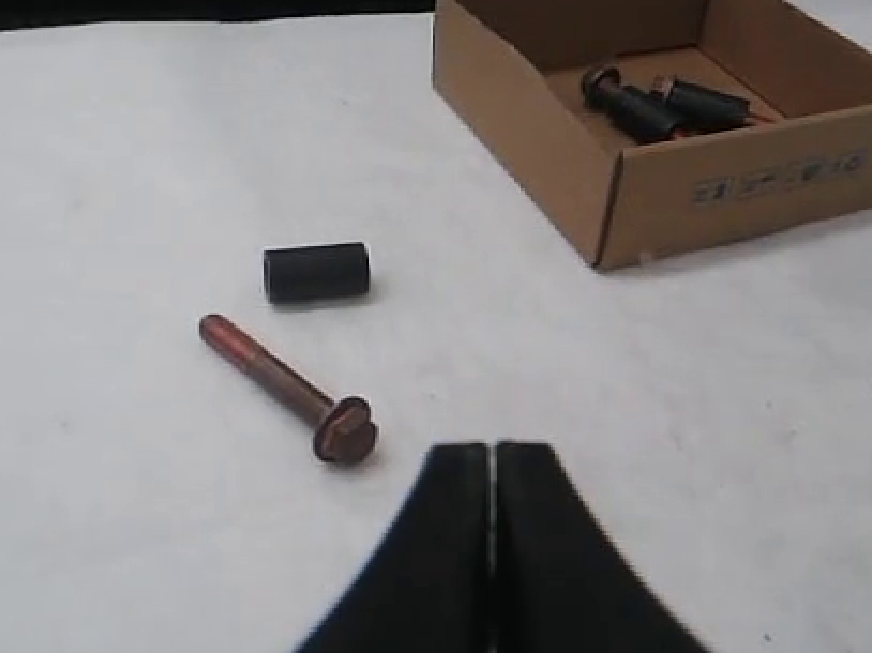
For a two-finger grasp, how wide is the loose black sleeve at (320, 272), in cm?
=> 1.8 cm.
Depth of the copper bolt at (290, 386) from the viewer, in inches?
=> 11.9 in.
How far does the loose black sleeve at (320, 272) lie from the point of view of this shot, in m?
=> 0.343 m.
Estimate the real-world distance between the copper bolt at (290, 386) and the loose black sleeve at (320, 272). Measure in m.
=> 0.051 m.
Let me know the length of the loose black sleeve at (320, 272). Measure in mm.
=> 34 mm.
